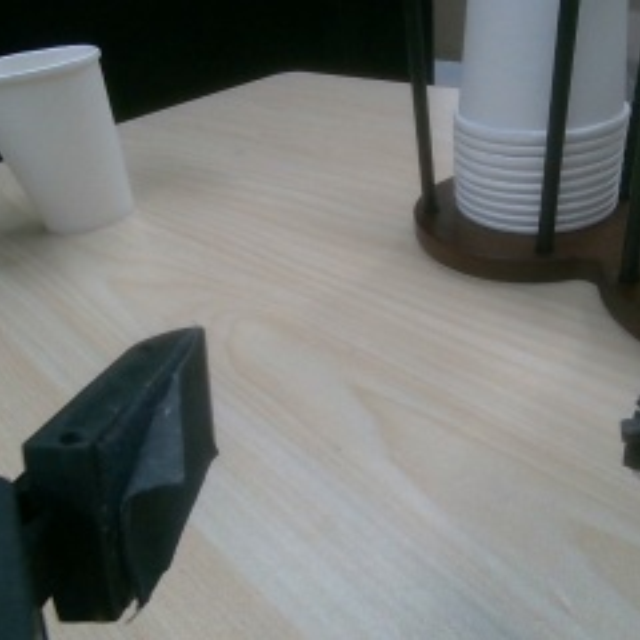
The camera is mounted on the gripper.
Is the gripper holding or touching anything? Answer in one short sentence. No, the gripper isn't holding or touching anything.
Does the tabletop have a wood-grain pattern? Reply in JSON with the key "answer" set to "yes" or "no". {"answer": "yes"}
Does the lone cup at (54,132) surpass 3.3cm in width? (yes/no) yes
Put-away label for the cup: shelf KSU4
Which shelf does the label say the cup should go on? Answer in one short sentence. The cup should go on shelf KSU4.
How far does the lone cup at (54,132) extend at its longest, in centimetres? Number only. 11.3
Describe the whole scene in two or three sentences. A light wood-grain table holds a single white cup on the left and a stack of white cups in a dark brown holder with upright rods on the right. Part of a black gripper reaches in at the lower left, and a bit of something dark shows at the right edge. The background behind the table is mostly black.
